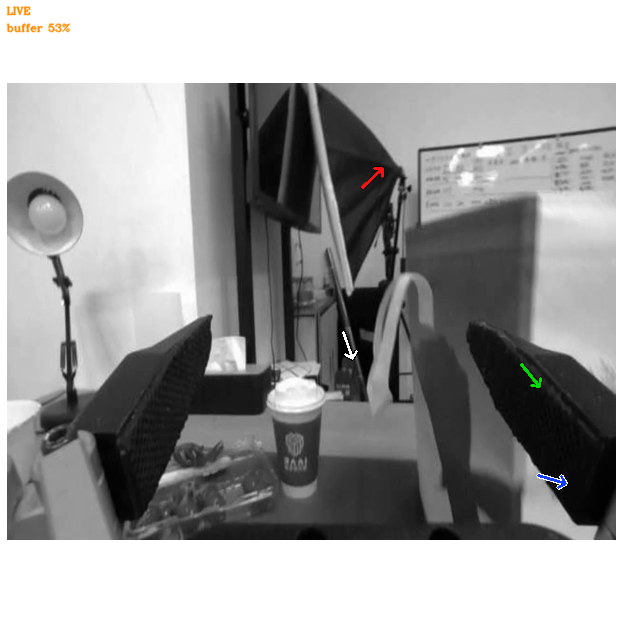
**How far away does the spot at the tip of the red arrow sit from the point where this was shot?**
131.7 cm.

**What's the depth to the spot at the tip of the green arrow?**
8.6 cm.

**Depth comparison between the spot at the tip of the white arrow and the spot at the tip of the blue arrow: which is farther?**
The spot at the tip of the white arrow.

